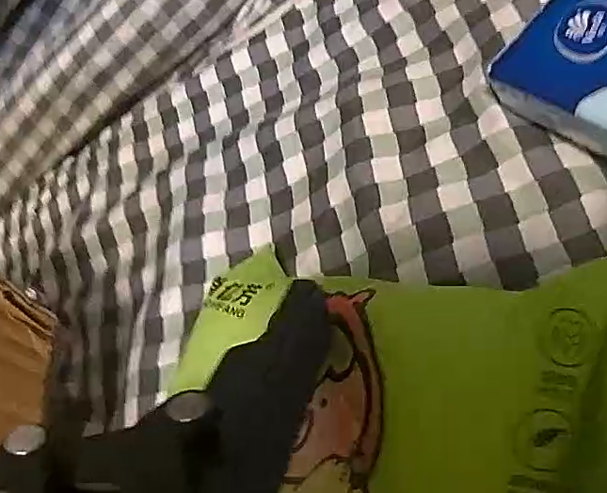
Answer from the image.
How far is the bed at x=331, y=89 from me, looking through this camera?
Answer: Looks like 0.222 m.
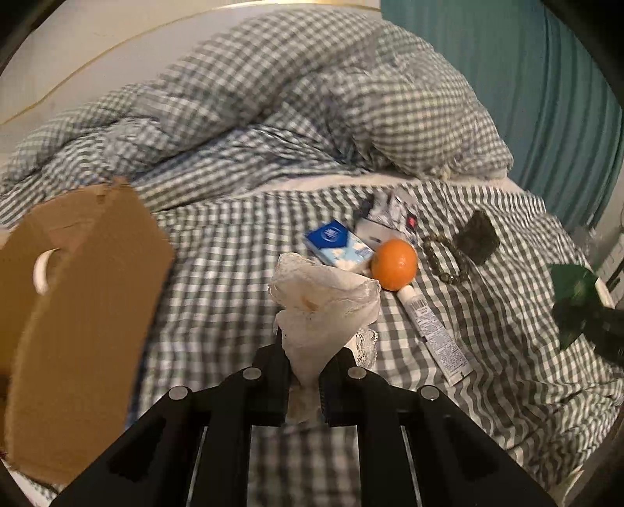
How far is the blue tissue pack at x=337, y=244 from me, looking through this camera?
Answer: Looks like 0.279 m.
